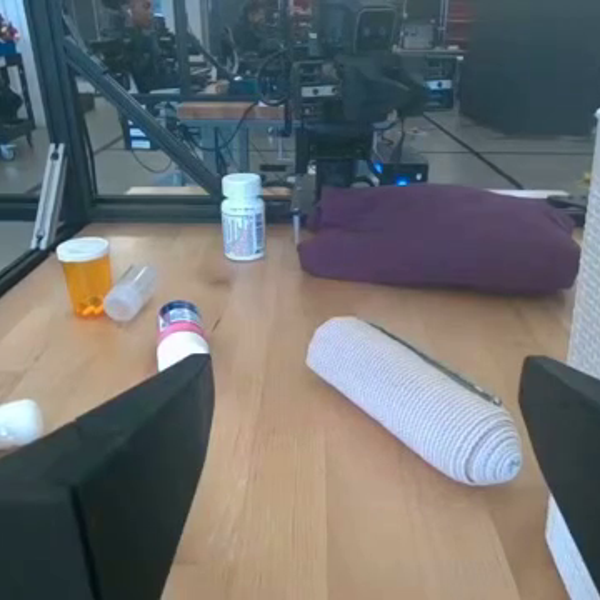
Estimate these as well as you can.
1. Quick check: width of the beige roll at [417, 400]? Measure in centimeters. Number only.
5
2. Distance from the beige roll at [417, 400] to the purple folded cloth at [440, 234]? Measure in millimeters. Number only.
271
